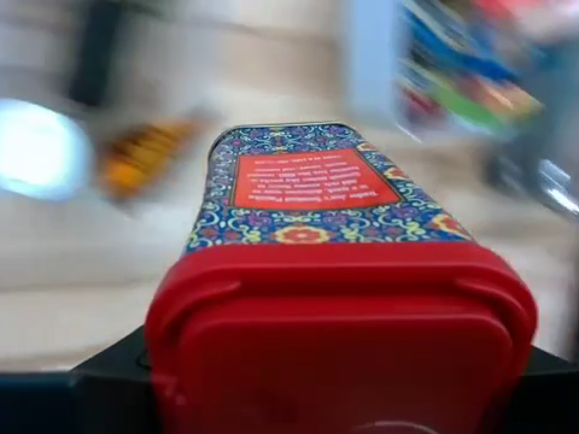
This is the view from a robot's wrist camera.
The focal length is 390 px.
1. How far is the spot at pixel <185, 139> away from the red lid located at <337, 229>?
approx. 28.7 cm
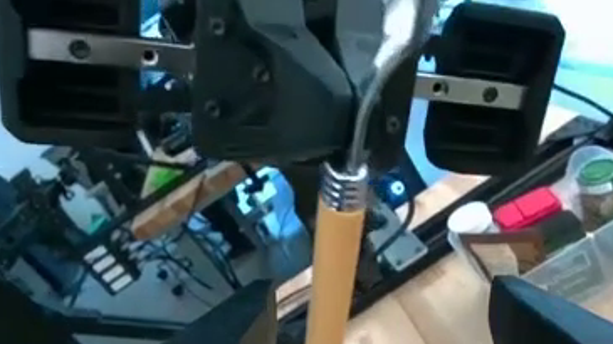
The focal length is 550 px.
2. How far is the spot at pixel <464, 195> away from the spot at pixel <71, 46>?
approx. 68.3 cm
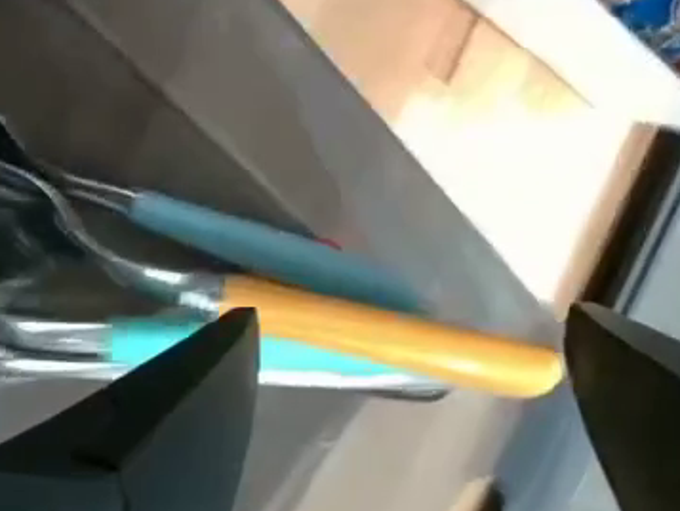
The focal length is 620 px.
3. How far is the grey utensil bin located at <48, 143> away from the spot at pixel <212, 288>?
approx. 5.4 cm
